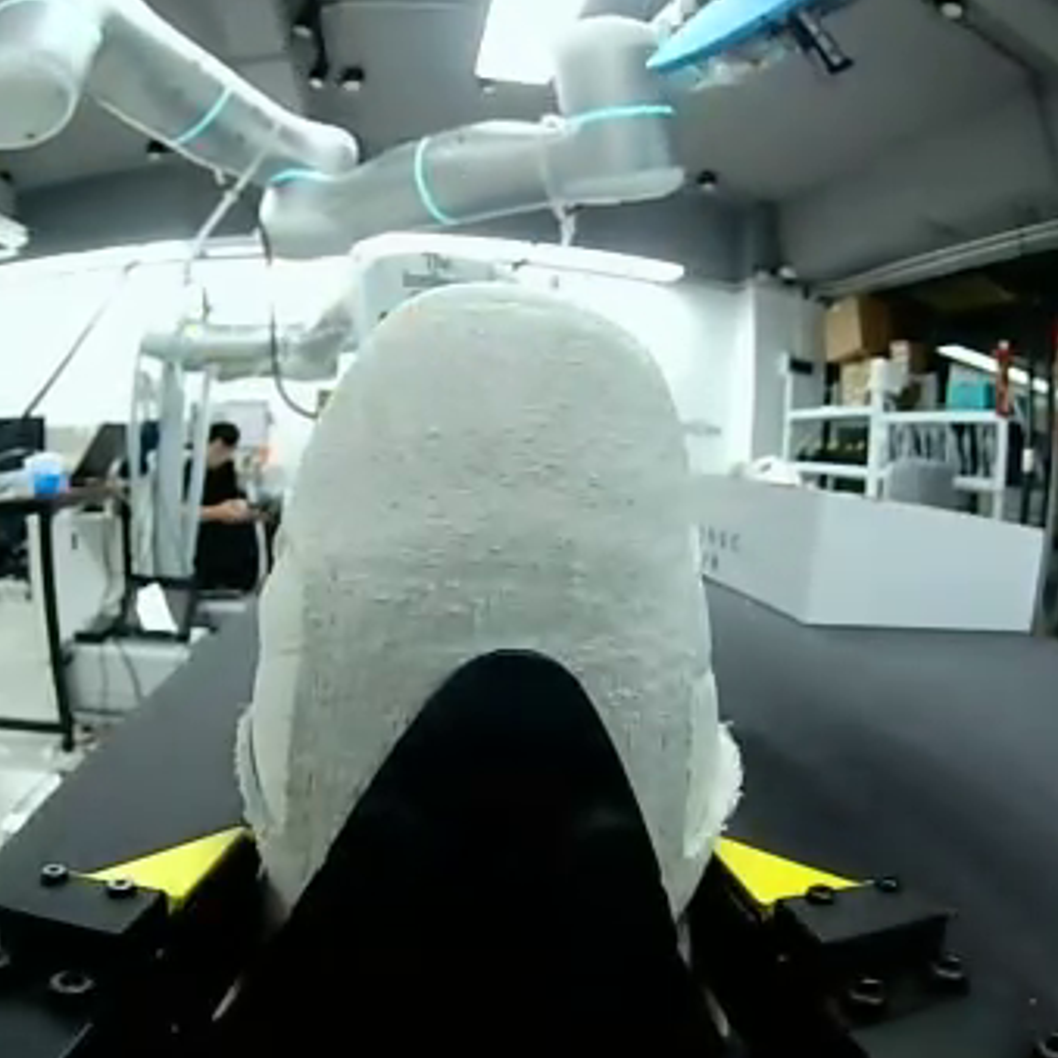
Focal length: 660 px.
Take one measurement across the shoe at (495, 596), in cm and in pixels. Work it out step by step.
Physical size ≈ 6.2 cm
Opposite edges: (262, 593), (705, 600)
Size in pixels = √((705 − 262)² + (600 − 593)²) = 443 px
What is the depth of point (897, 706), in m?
0.277
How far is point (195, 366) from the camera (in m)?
1.763
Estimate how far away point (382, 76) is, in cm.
308.3
